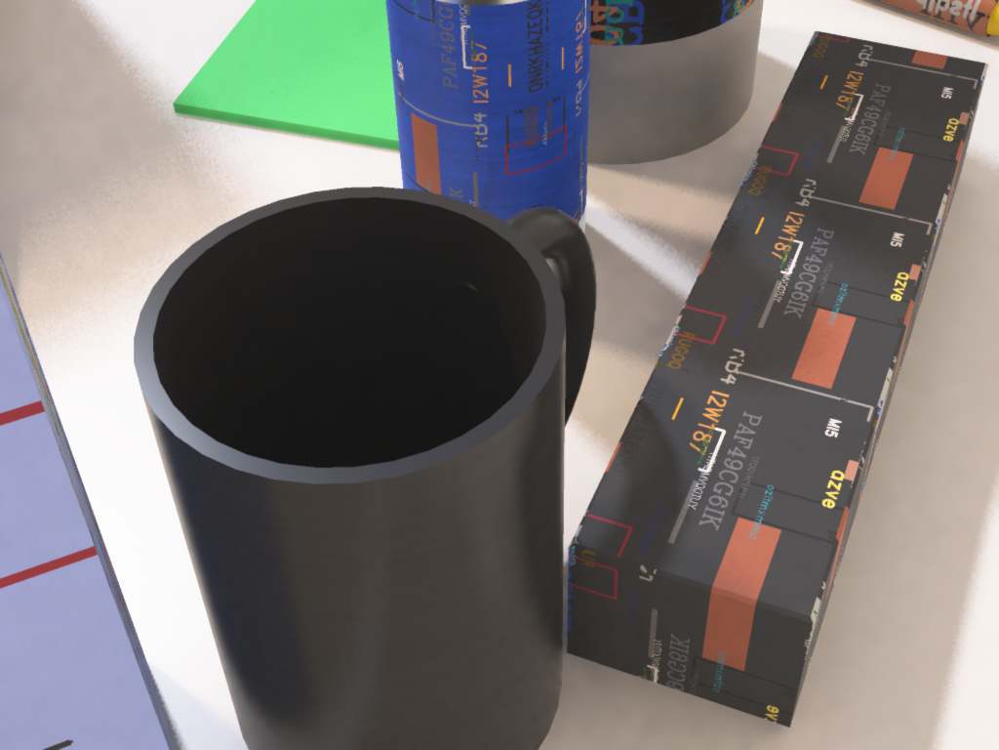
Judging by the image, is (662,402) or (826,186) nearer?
(662,402)

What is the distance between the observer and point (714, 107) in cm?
41.3

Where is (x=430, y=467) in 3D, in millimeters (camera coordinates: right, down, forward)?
(-10, 13, 202)

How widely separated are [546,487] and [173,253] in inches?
7.71

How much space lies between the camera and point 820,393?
0.298 m

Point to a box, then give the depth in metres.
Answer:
[776,386], 0.299 metres

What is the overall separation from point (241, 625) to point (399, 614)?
0.100ft

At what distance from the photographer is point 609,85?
0.397 m

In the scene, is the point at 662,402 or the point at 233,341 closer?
the point at 233,341

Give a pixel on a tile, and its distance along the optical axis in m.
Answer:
(302, 72), 0.447 m

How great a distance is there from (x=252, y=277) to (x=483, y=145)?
0.106 metres

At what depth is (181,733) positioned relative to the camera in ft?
0.942

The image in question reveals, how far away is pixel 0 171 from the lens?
1.381 feet

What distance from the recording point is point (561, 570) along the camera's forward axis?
0.859ft

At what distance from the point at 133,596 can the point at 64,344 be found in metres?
0.086

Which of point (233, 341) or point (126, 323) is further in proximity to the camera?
point (126, 323)

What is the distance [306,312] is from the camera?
0.262 m

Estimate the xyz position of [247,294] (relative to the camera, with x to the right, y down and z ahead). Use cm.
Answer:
(-4.4, -1.4, 25.1)

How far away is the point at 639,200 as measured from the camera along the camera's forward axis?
15.89 inches
